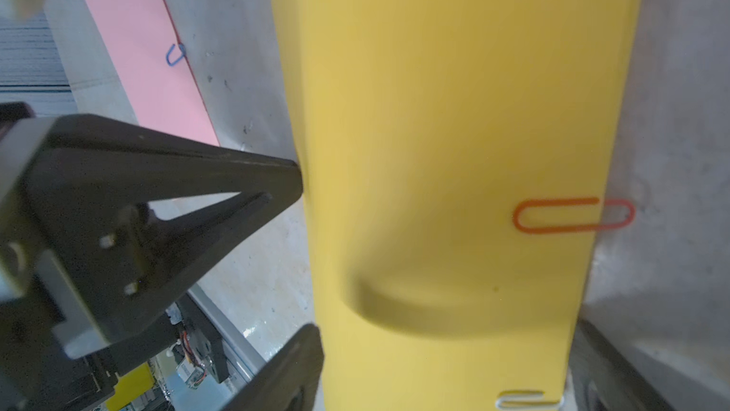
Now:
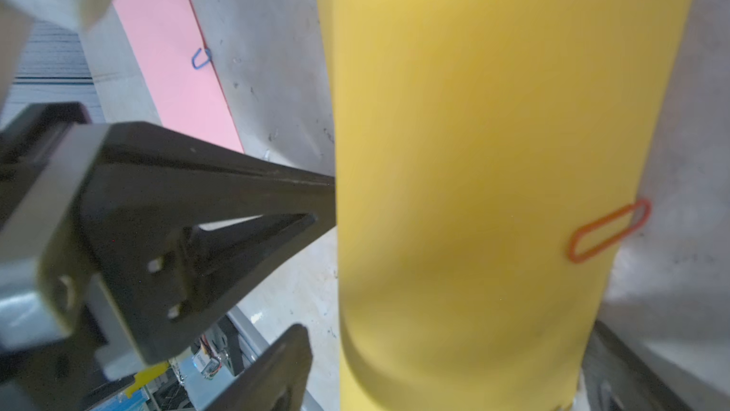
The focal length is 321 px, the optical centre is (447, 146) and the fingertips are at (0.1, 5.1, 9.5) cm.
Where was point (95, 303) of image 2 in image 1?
[49, 280]
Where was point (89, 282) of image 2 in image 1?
[41, 255]
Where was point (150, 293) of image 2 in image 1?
[105, 270]
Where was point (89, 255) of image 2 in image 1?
[41, 233]
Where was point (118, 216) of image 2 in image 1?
[65, 191]
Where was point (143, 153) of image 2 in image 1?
[89, 140]
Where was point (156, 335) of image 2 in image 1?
[115, 312]
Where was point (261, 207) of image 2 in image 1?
[211, 186]
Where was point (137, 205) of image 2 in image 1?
[87, 184]
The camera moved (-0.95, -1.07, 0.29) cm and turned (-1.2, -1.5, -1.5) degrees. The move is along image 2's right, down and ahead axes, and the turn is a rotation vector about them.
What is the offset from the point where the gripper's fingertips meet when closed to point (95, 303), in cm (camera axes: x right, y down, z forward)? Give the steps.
In image 1: (49, 280)
Lens distortion: small
With the camera's turn undone = (49, 280) rotated by (1.2, 1.5, 1.5) degrees = (70, 258)
Disparity in y = 258 − 303 = -45 px
Pixels from centre = 258 − 146 = 112 px
Depth = (focal length × move down − pixels from centre × move ahead) ÷ disparity = (321 × (-1.07) − 112 × 0.29) ÷ (-45) = (-343.47 − 32.48) ÷ (-45) = -375.95 ÷ (-45) = 8.4 cm
Right of the camera ≈ -9.2 cm
Down from the camera ≈ 3.8 cm
Offset = (right, down, depth) − fingertips = (-9.2, 3.8, 8.4) − (0.1, 5.1, 9.5) = (-9.3, -1.3, -1.1) cm
Between the fingers? no
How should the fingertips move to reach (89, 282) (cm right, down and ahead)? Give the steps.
In image 1: (41, 255)
Lens distortion: small
With the camera's turn undone = (41, 255) rotated by (1.2, 1.5, 1.5) degrees = (62, 234)
Disparity in y = 234 − 282 = -48 px
Pixels from centre = 234 − 146 = 88 px
Depth = (focal length × move down − pixels from centre × move ahead) ÷ disparity = (321 × (-1.07) − 88 × 0.29) ÷ (-48) = (-343.47 − 25.52) ÷ (-48) = -368.99 ÷ (-48) = 7.7 cm
Right of the camera ≈ -8.6 cm
Down from the camera ≈ 3.0 cm
Offset = (right, down, depth) − fingertips = (-8.6, 3.0, 7.7) − (0.1, 5.1, 9.5) = (-8.7, -2.1, -1.8) cm
Between the fingers? no
